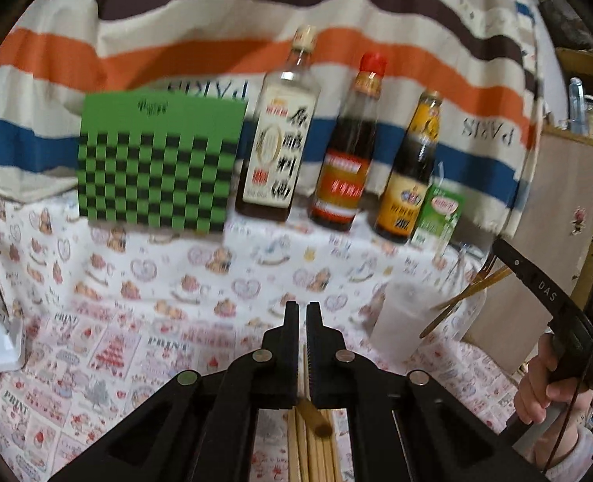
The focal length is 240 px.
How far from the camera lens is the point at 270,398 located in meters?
0.064

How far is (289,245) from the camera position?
285 mm

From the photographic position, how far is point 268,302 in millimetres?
315

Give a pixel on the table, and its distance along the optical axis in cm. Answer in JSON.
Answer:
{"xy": [183, 266], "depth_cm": 26.3}

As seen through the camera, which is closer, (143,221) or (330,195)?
(143,221)

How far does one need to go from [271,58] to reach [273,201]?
0.736 ft

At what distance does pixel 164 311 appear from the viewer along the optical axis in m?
0.282

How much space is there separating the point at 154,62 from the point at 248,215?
243mm

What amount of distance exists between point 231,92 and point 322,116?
0.462 feet

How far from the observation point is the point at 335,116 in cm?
28.7

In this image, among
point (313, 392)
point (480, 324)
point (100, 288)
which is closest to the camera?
point (313, 392)

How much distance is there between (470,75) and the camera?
0.278 metres

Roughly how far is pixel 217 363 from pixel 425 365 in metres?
0.309

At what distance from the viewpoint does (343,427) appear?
0.196 meters

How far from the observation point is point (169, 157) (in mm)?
189

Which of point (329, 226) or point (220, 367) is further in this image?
point (329, 226)

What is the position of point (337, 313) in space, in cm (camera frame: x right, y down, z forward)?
(6.4, 11.1, 35.4)

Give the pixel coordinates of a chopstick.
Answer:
(312, 414)

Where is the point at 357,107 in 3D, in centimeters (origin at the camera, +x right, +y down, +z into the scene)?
(7.8, -17.5, 27.2)

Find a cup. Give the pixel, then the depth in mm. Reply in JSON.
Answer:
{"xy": [404, 322], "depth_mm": 283}
